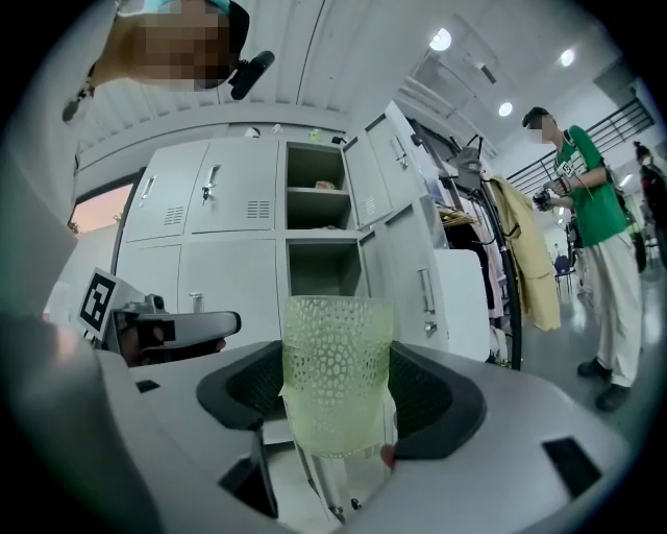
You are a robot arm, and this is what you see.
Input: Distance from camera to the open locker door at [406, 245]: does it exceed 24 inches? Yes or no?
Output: no
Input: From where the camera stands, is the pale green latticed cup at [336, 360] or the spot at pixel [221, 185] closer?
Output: The pale green latticed cup at [336, 360], I think.
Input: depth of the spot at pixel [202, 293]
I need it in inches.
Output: The camera is 13.9 inches from the spot at pixel [202, 293].
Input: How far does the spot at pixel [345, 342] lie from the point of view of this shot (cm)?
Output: 7.6 centimetres.
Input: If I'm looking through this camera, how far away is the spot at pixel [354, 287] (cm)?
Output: 69.7 centimetres or so.
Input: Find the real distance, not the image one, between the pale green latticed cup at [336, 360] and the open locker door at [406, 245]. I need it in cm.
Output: That's roughly 34.1 centimetres.
